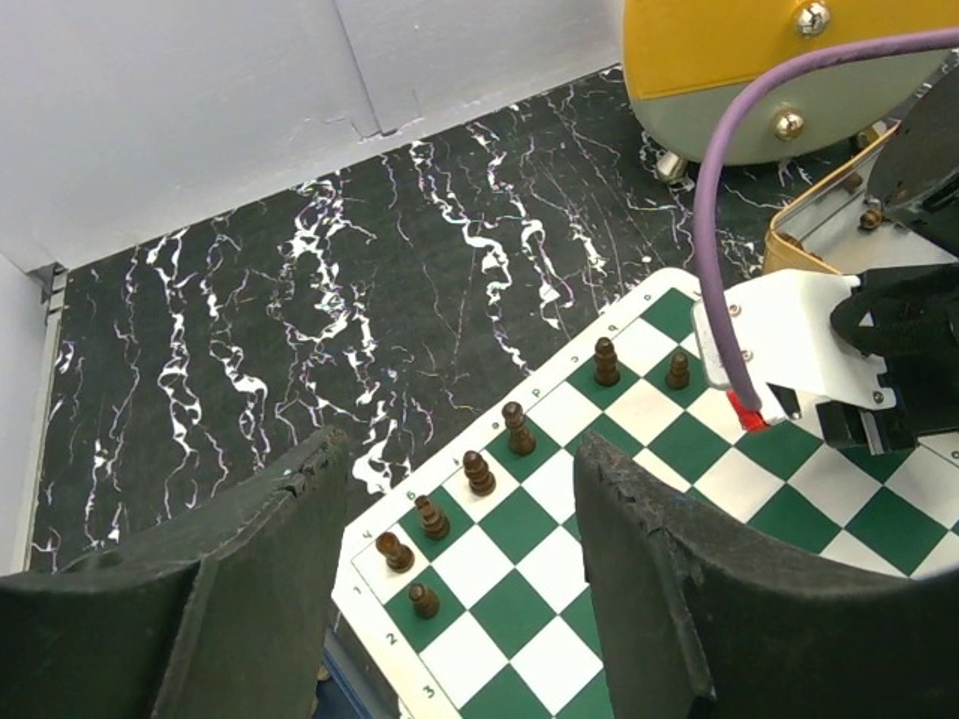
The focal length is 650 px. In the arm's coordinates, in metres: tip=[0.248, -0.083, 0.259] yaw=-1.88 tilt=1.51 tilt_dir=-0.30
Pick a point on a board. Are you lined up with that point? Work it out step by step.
Board: at (907, 513)
Where the gripper would land if lowered vertically: (553, 665)
Error right in the picture ~ 0.199 m
Error up in the picture ~ 0.068 m
Picture right, in the arm's axes = (cos(yaw), sin(yaw)) = (cos(-1.88), sin(-1.88)) = (-0.304, -0.953)
Picture up, in the arm's axes = (-sin(yaw), cos(yaw)) = (0.953, -0.304)
Move = error right * picture right + error up * picture up = 0.199 * (-0.304, -0.953) + 0.068 * (0.953, -0.304) = (0.004, -0.210) m
Goal = tip + move = (0.248, -0.083) + (0.004, -0.210) = (0.252, -0.293) m
Length of the move = sqrt(0.004**2 + (-0.210)**2) = 0.210 m
Lined up (within 0.02 m)? 0.210 >= 0.02, so no
